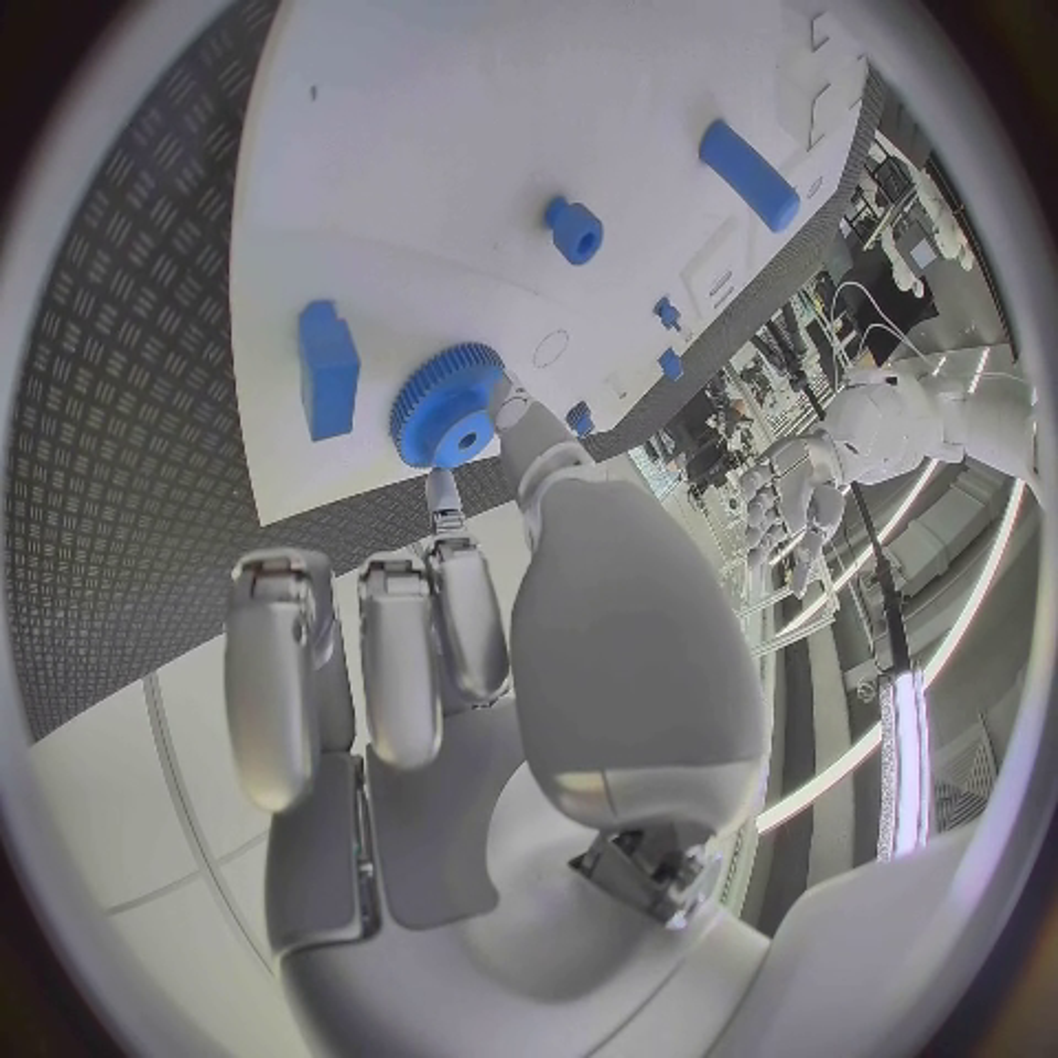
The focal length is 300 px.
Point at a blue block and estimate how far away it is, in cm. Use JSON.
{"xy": [327, 364], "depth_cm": 5.6}
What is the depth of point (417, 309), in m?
0.085
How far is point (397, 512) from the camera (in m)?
0.205
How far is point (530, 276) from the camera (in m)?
0.100
